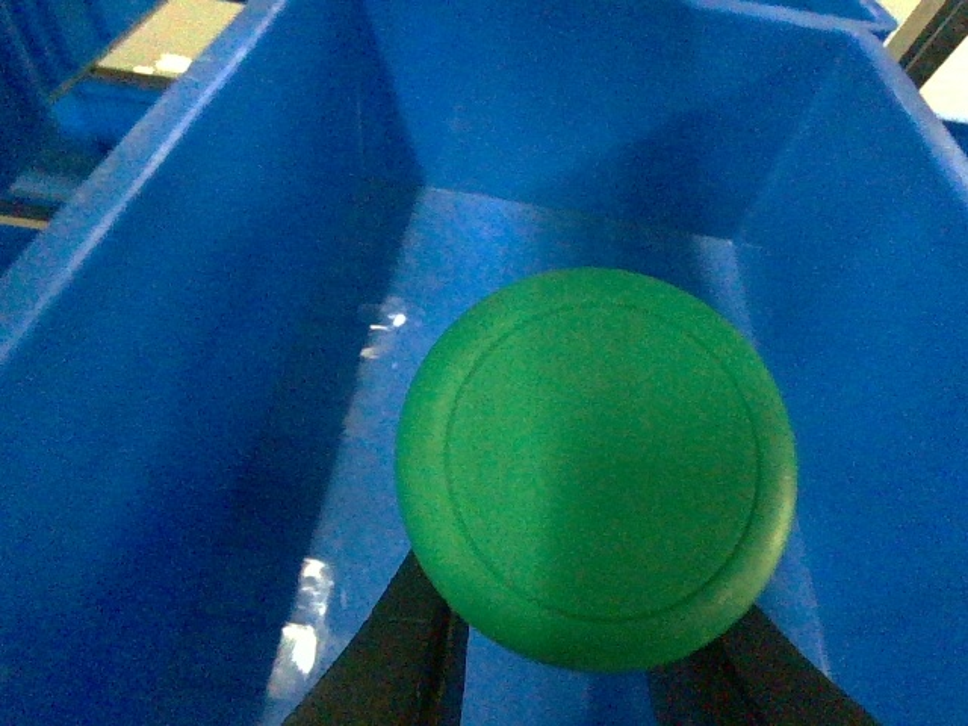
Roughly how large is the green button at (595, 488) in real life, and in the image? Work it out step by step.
Real size: about 4.3 cm
Edges: (586, 670), (607, 269)
Size in pixels = sqrt((607 - 586)^2 + (670 - 269)^2) = 402 px
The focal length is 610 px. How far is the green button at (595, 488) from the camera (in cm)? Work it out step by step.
Distance = focal length * real size / size in pixels = 610 * 4.3 / 402 = 6.5 cm
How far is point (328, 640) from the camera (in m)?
0.28
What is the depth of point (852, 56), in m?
0.38
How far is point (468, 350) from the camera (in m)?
0.07
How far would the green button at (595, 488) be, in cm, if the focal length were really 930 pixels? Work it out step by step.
Distance = focal length * real size / size in pixels = 930 * 4.3 / 402 = 9.9 cm
